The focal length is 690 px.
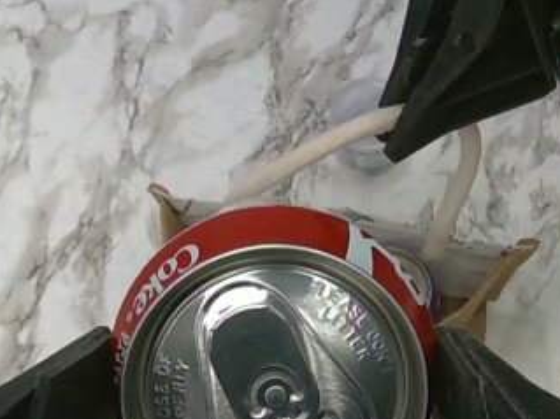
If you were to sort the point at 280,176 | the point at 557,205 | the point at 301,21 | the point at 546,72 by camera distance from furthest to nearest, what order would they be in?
the point at 301,21, the point at 557,205, the point at 280,176, the point at 546,72

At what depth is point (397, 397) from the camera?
4.75 inches

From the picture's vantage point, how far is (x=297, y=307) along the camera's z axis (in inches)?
4.64

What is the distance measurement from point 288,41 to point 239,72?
0.171 feet

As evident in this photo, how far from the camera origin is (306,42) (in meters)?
0.62

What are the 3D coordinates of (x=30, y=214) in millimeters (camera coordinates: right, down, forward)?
(-207, 5, 583)

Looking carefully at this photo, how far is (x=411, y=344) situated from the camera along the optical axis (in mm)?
120

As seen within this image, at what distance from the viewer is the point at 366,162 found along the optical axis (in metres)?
0.54

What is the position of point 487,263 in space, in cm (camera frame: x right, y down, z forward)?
(11.9, 3.1, 39.0)

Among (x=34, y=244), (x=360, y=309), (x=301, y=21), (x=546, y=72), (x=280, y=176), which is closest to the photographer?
(x=360, y=309)

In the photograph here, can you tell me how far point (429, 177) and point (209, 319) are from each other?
457mm

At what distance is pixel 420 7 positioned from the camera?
0.28 meters

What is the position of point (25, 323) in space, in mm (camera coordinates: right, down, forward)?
(-201, 91, 547)

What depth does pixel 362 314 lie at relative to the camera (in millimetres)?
118

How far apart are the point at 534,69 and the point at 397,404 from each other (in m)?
0.21

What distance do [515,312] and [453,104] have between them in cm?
25.5

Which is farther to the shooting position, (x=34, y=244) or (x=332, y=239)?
(x=34, y=244)

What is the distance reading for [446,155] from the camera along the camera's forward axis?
559 millimetres

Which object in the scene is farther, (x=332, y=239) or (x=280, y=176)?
(x=280, y=176)

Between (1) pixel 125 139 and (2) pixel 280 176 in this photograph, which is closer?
(2) pixel 280 176

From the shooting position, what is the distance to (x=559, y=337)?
49.3 cm

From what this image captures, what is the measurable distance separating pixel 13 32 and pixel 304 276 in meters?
0.62
